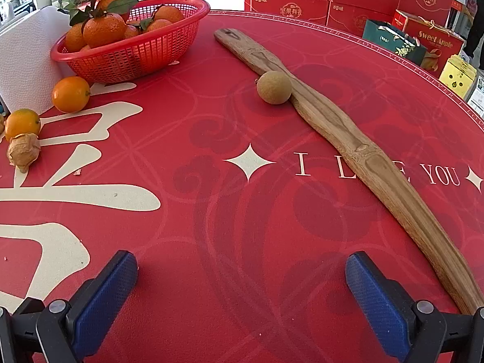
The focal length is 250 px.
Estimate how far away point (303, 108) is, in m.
0.17
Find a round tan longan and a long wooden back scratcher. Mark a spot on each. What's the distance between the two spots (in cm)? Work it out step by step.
Round tan longan: at (273, 87), depth ≈ 16.6 cm
Long wooden back scratcher: at (373, 162), depth ≈ 13.9 cm
Gap across the image ≈ 7.9 cm
Depth gap = 16.6 - 13.9 = 2.7 cm
Distance = sqrt(gap across the image^2 + depth gap^2) = sqrt(7.9^2 + 2.7^2) = 8.3 cm
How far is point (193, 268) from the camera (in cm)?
11.1
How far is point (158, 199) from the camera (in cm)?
13.3
